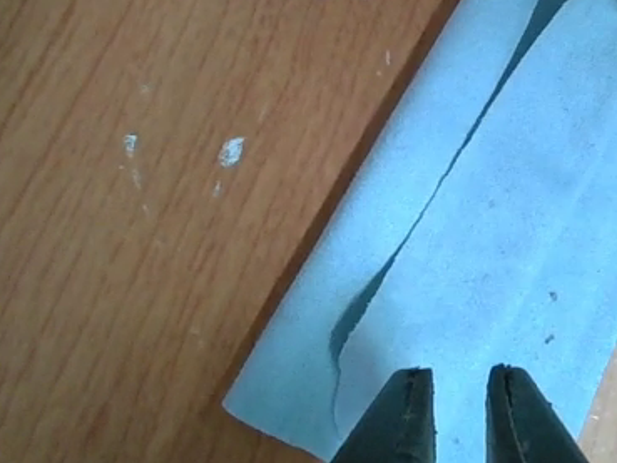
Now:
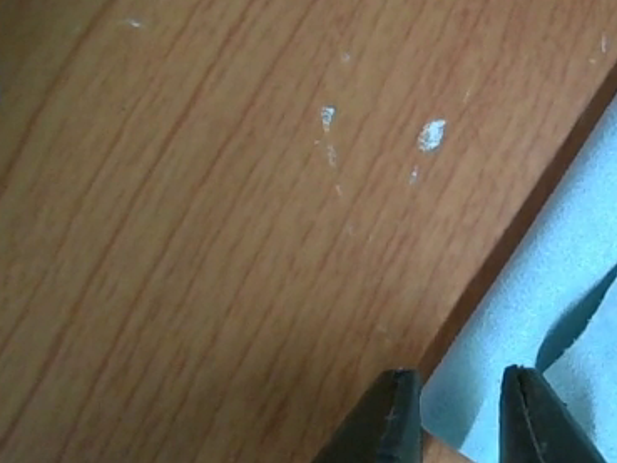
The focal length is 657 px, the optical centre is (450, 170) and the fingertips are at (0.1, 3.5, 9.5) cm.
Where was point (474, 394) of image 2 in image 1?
[281, 381]
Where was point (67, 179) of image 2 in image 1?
out of view
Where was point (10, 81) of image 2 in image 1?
out of view
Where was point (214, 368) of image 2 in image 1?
[32, 384]
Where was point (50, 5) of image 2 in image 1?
out of view
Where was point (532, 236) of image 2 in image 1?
[327, 233]
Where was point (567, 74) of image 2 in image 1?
[355, 87]
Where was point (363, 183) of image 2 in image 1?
[168, 200]
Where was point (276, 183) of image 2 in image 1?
[84, 207]
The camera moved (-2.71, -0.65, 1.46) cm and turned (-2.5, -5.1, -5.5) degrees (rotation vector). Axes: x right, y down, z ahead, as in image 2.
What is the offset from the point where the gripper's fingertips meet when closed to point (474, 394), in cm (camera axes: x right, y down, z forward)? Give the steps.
Match in image 1: (281, 381)
Lens distortion: small
Without the rotation = (281, 381) rotated by (2.5, 5.1, 5.5) degrees = (326, 332)
Shift in x = 326 - 474 = -148 px
Pixels from centre = 326 - 450 = -124 px
Depth = (focal length * move right - pixels from centre * move ahead) / shift = (657 * (-2.71) - (-124) * 1.46) / (-148) = (-1780.47 - (-181.04)) / (-148) = -1599.43 / (-148) = 10.8 cm
Right of the camera = (x - centre x) * depth / focal length = (474 - 450) * 10.8 / 657 = 0.4 cm
Down from the camera = (y - centre y) * depth / focal length = (394 - 170) * 10.8 / 657 = 3.7 cm
From the fingertips = (right, down, depth) - fingertips = (0.4, 3.7, 10.8) - (0.1, 3.5, 9.5) = (0.3, 0.2, 1.3) cm
Between the fingers? maybe
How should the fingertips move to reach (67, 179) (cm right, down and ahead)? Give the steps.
Match in image 1: out of view, so can't triangulate
Depth: about 10.3 cm
Right of the camera = (x - centre x) * depth / focal length = (67 - 450) * 10.3 / 657 = -6.0 cm
Down from the camera = (y - centre y) * depth / focal length = (179 - 170) * 10.3 / 657 = 0.1 cm
From the fingertips = (right, down, depth) - fingertips = (-6.0, 0.1, 10.3) - (0.1, 3.5, 9.5) = (-6.1, -3.4, 0.8) cm
Between the fingers? no
